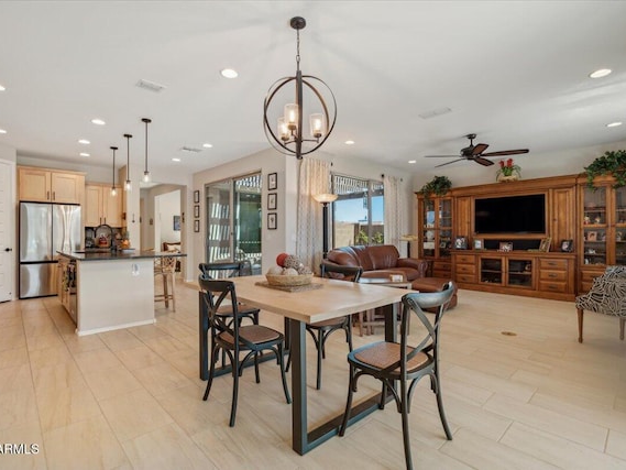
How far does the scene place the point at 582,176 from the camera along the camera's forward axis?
18.1ft

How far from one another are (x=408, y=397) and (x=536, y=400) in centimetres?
132

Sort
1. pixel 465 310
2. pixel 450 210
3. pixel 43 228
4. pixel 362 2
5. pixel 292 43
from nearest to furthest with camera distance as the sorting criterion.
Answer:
pixel 362 2, pixel 292 43, pixel 465 310, pixel 43 228, pixel 450 210

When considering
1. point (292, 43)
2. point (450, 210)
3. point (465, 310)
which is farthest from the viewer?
point (450, 210)

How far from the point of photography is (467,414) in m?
2.16

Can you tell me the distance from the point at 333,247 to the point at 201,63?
13.8ft

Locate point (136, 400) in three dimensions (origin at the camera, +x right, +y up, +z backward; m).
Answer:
(-1.28, -1.20, -2.34)

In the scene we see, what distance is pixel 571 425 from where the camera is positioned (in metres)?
2.03

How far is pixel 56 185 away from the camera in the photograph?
6.17 meters

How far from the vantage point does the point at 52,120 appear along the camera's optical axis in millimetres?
4228

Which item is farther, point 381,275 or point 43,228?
point 43,228

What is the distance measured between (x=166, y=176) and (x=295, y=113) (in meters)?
6.12

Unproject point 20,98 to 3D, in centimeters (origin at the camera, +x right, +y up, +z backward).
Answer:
(-322, 150, -354)

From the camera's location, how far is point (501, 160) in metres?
6.52

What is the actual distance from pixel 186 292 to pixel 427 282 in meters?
4.68

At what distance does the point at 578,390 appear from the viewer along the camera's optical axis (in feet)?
8.12

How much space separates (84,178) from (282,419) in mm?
6701

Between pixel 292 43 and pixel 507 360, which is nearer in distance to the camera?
pixel 292 43

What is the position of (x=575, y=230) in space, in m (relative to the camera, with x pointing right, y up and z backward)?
(4.57, 0.08, -5.64)

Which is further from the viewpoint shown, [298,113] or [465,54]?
[465,54]

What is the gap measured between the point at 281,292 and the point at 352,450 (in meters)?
1.03

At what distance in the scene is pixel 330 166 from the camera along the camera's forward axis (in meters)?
6.17

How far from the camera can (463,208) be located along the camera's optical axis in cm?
691
